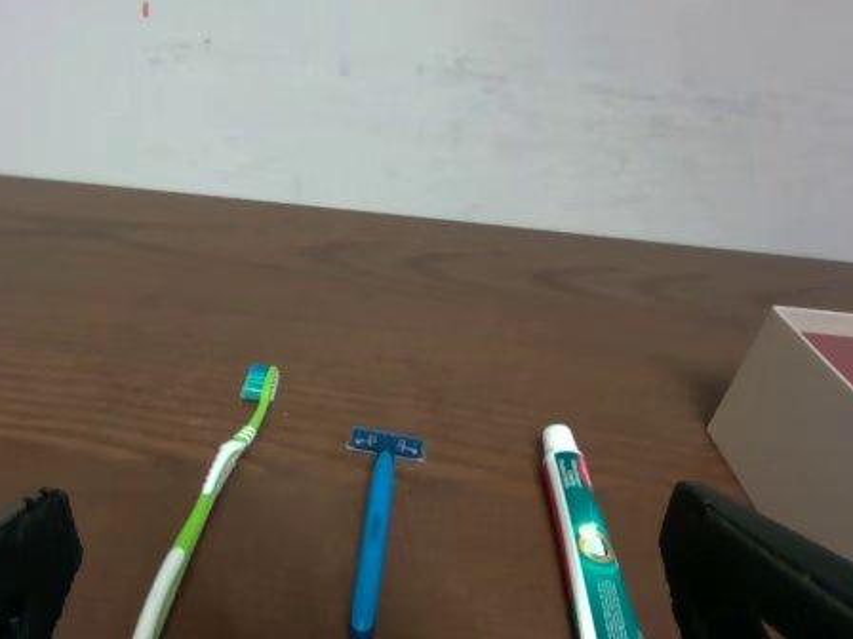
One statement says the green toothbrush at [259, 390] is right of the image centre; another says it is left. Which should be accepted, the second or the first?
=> the second
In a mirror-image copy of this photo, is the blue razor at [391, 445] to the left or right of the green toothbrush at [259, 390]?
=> left
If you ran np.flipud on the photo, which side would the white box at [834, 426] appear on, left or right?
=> right
